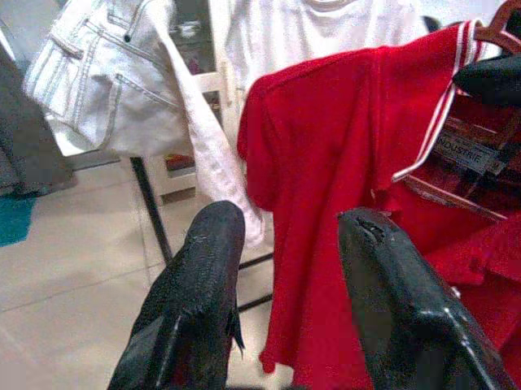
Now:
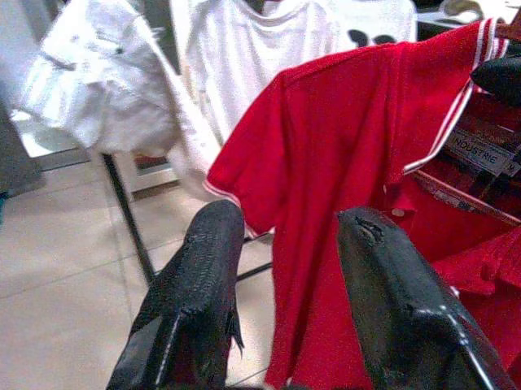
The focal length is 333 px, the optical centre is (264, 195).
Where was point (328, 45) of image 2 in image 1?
[396, 33]
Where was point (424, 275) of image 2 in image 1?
on the gripper
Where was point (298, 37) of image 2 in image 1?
[359, 24]
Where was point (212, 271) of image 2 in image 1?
on the gripper
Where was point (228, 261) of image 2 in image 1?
on the gripper
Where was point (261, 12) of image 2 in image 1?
out of view
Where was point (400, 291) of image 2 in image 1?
on the gripper
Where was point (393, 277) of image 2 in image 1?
on the gripper
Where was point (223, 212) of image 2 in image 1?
on the gripper
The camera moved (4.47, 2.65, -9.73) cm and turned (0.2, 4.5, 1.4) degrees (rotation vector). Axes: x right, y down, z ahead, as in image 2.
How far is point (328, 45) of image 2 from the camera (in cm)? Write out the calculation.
Same point in image 1: (396, 33)
Lens distortion: small
Corrected for the turn = (396, 33) rotated by (-0.2, -4.5, -1.4) degrees = (363, 36)
Shift in x = 363 - 328 = 35 px
Pixels from centre = 363 - 264 = 99 px
Depth = (focal length * move right - pixels from centre * move ahead) / shift = (333 * 4.47 - 99 * (-9.73)) / 35 = (1488.51 - (-963.27)) / 35 = 2451.78 / 35 = 70.1 cm
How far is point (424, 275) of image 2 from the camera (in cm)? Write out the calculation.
Same point in image 1: it moves with the camera, so can't triangulate
Depth by eye: about 6.4 cm
